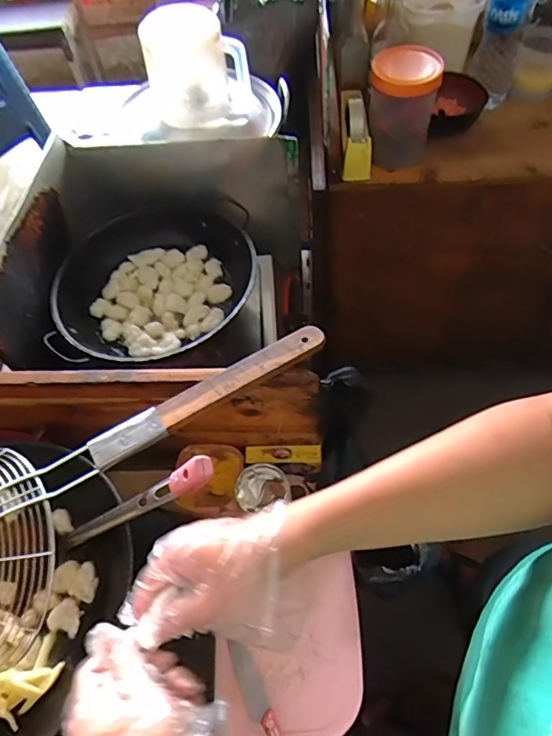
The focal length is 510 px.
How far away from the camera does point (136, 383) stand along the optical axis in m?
0.615

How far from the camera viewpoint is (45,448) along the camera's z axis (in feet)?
1.998

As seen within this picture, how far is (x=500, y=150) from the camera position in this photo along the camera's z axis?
1073 mm

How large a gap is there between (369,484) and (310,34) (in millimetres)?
1036

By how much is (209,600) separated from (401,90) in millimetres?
909

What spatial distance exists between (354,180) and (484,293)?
51.3 centimetres

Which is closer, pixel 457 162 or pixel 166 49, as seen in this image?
pixel 166 49

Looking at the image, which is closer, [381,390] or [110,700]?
[110,700]

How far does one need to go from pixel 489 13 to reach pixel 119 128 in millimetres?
752

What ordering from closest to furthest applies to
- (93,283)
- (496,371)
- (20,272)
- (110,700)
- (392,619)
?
(110,700) → (20,272) → (93,283) → (392,619) → (496,371)

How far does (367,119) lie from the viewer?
1013mm

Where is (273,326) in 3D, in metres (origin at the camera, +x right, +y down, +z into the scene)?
(-0.005, -0.073, 0.914)

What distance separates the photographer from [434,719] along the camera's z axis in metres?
1.249

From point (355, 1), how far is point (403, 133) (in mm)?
267

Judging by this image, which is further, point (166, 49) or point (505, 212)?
point (505, 212)

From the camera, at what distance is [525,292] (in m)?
1.327

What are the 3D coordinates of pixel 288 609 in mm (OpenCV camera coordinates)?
(10, 189, 404)

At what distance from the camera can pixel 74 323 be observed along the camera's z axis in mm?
799

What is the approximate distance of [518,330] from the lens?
4.840 feet

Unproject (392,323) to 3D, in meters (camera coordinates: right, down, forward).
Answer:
(0.336, -0.129, 1.479)

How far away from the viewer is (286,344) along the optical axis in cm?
59.9

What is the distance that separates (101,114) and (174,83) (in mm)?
538

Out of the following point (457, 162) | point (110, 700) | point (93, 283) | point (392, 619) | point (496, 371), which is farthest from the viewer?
point (496, 371)
